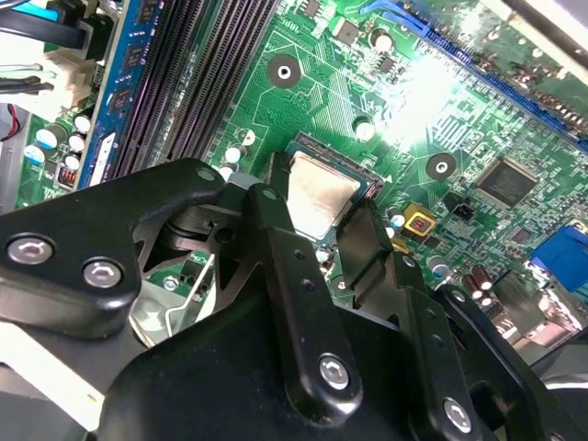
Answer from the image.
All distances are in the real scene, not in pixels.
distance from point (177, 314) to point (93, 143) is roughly 102mm
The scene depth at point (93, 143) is 119mm.
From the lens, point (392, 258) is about 121mm away.
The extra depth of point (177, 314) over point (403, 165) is 36mm.
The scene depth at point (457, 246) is 173mm.
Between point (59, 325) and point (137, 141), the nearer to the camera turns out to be point (59, 325).
